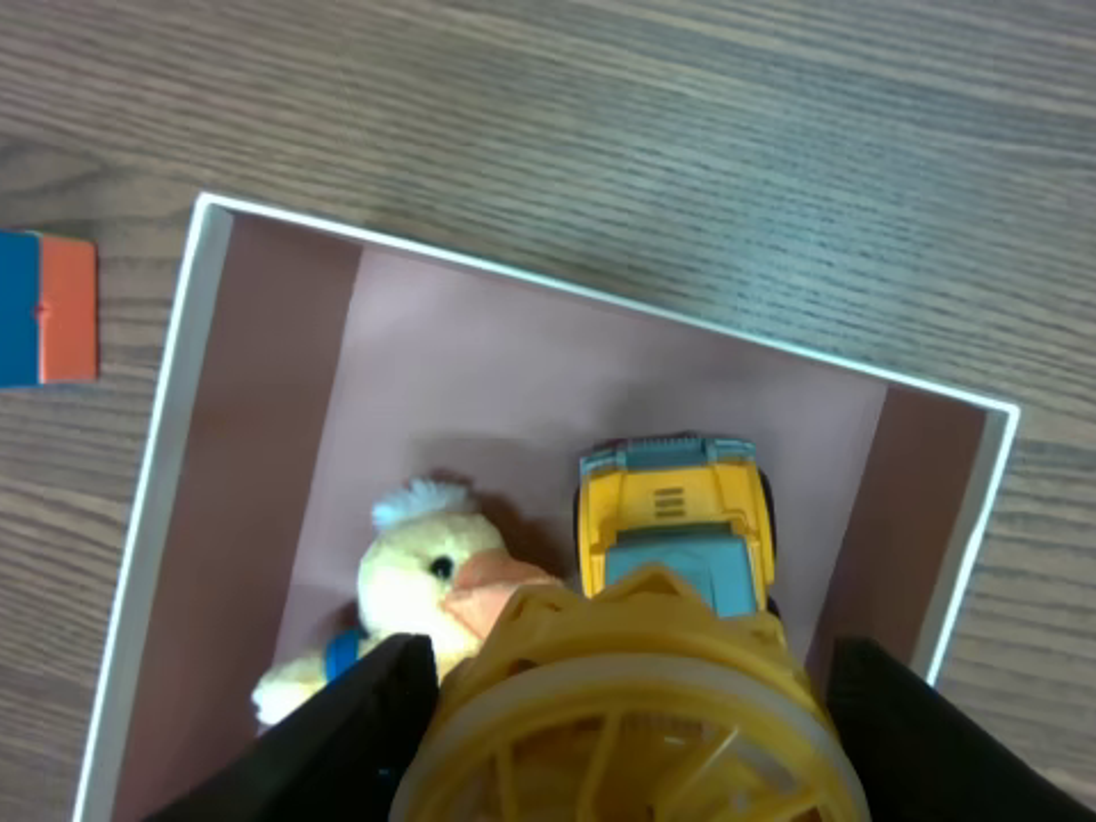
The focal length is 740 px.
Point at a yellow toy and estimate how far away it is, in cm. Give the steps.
Location: (441, 574)
Edges: (269, 722), (488, 522)
Size in pixels = √((488 − 269)² + (722 − 522)²) = 297 px
True size ≈ 8.5 cm
Depth = focal length × true size ÷ size in pixels = 740 × 8.5 ÷ 297 = 21.2 cm
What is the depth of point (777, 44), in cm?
24.7
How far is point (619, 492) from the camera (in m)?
0.216
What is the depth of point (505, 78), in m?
0.252
